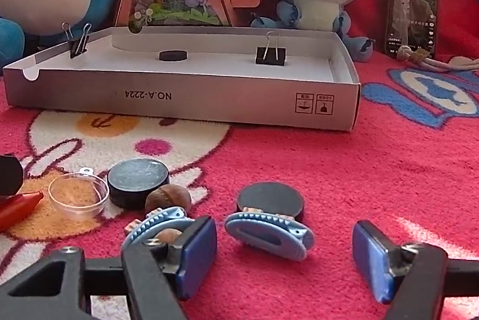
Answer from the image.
Q1. Suppose a sound pulse were emitted from the camera. Which would it hit later, the blue clip at x=280, y=235 or the black binder clip at x=265, y=56? Answer in JSON.
A1. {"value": "the black binder clip"}

Q2. Suppose a cable pulls the black binder clip at x=265, y=56 and the black disc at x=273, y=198 toward the lens at the same speed. Does the black disc arrive first? Answer in JSON.
A2. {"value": "yes"}

